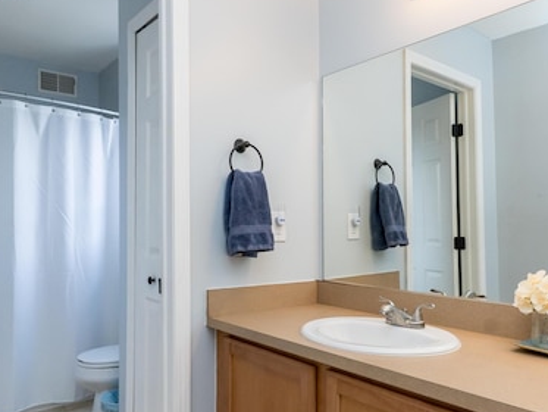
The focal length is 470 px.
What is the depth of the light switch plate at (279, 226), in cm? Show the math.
Edge pixels: (278, 209), (279, 243)
True size ≈ 14.0 cm
Apparent size = sqrt((279 - 278)^2 + (243 - 209)^2) = 34 px
Distance from the camera = focal length * true size / apparent size = 470 * 14.0 / 34 = 193.5 cm
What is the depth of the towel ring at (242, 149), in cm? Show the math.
Edge pixels: (228, 158), (264, 158)
True size ≈ 13.8 cm
Apparent size = 264 - 228 = 36 px
Distance from the camera = focal length * true size / apparent size = 470 * 13.8 / 36 = 180.2 cm
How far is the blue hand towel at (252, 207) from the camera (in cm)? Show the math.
Edge pixels: (244, 170), (251, 256)
True size ≈ 32.5 cm
Apparent size = sqrt((251 - 244)^2 + (256 - 170)^2) = 86 px
Distance from the camera = focal length * true size / apparent size = 470 * 32.5 / 86 = 177.6 cm
